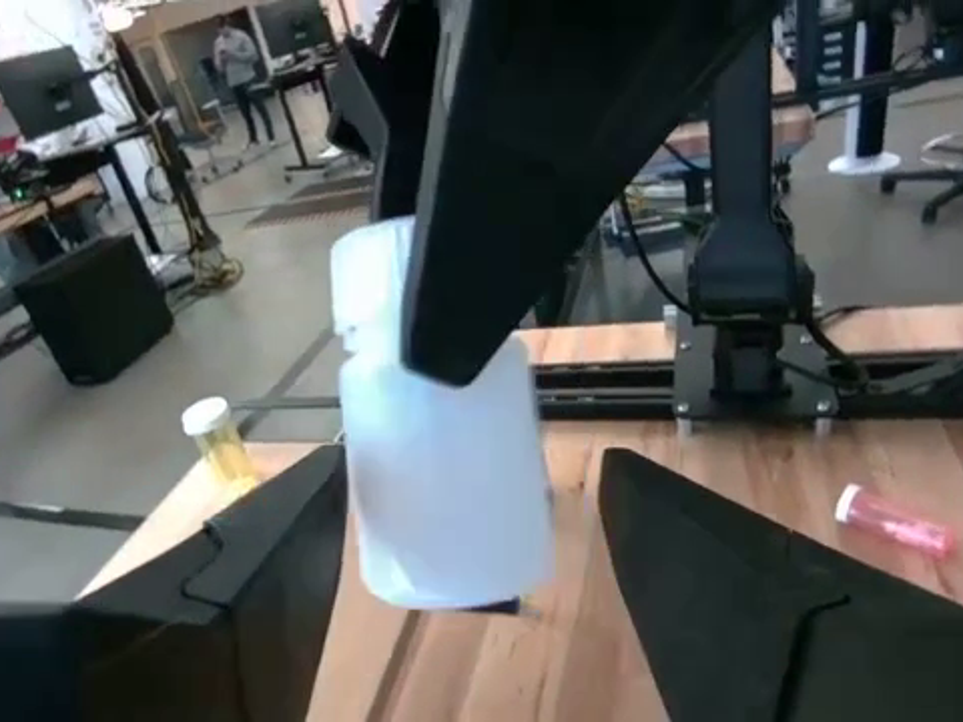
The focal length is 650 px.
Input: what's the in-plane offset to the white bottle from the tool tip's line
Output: Left by 0.3 inches, up by 0.1 inches.
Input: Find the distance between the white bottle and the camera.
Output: About 4.2 inches.
